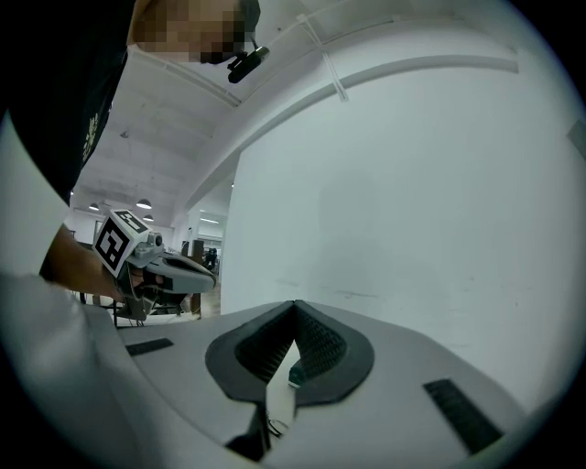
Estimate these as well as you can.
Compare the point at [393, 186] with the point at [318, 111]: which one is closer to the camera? the point at [393, 186]
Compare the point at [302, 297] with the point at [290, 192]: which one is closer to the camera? the point at [302, 297]
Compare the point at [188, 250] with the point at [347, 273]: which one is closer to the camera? the point at [347, 273]
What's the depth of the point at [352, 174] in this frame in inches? 19.5 inches
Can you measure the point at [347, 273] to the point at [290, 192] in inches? 18.1 inches
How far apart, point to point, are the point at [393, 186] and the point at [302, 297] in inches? 21.2 inches
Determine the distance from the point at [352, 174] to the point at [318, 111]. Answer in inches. 21.0 inches
